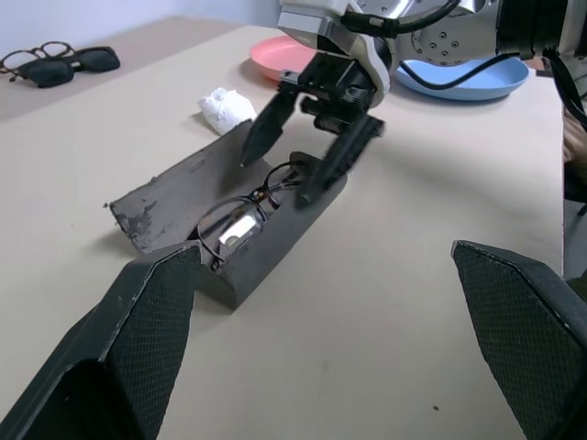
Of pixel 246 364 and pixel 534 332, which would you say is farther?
pixel 246 364

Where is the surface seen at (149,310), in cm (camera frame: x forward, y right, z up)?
(6.9, -2.7, -1.7)

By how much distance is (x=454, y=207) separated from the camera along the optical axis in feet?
1.008

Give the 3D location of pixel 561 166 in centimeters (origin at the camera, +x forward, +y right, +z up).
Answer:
(35.8, 26.8, 5.7)

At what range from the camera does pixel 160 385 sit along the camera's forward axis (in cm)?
7.2

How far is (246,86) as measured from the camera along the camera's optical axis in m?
0.512

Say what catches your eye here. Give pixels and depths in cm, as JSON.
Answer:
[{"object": "white crumpled wad", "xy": [227, 107], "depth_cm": 41.1}]

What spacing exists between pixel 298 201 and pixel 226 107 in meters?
0.206

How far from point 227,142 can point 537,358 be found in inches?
10.90

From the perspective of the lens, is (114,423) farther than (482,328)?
No

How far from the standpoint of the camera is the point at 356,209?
0.305 m

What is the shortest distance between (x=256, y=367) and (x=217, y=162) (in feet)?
0.556

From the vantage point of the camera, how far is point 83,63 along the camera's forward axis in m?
0.557

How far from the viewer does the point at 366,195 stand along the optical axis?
31.8 cm

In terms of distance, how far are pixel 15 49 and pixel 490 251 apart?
0.772 m

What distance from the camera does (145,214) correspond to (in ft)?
0.862

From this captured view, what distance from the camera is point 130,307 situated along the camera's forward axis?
0.064m

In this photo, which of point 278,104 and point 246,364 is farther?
point 278,104
